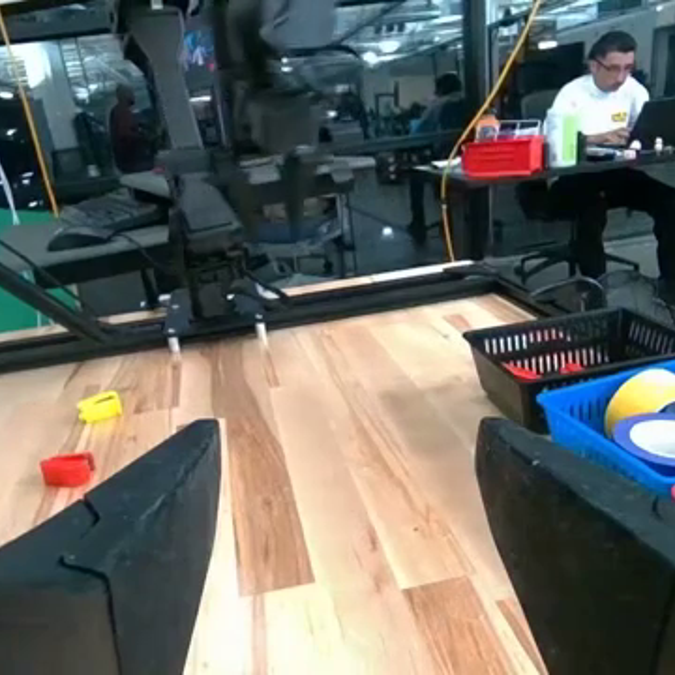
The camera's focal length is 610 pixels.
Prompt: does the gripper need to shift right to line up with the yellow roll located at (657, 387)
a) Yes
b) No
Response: a

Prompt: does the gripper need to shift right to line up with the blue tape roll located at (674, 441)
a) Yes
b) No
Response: a

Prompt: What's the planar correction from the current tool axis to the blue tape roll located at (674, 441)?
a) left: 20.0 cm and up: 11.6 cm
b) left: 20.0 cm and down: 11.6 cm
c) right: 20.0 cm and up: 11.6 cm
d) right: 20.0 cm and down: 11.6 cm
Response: d

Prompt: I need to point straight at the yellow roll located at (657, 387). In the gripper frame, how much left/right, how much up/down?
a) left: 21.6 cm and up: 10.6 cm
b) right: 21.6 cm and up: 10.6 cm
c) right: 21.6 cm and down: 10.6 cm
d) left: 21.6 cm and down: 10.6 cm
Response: c

